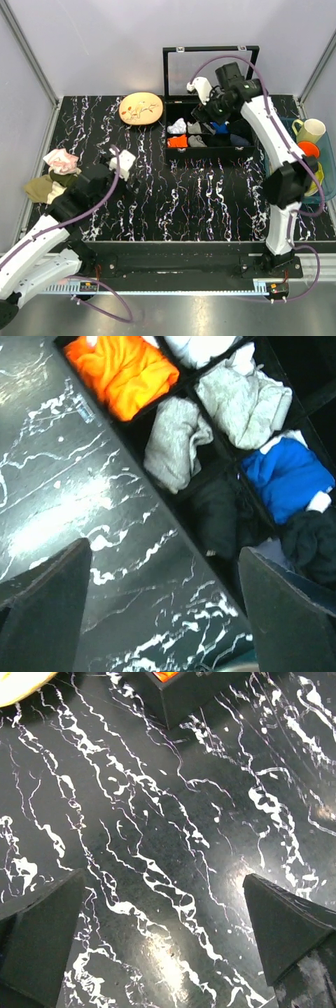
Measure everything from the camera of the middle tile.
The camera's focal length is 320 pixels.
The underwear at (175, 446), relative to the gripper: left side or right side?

Right.

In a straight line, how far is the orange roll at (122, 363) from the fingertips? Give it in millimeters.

195 millimeters away.

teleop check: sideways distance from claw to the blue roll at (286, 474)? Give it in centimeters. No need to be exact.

It's 12 centimeters to the right.

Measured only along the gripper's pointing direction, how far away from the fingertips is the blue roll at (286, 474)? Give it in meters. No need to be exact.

0.15 meters.

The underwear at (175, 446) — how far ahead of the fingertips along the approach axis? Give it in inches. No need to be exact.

Around 6 inches to go.

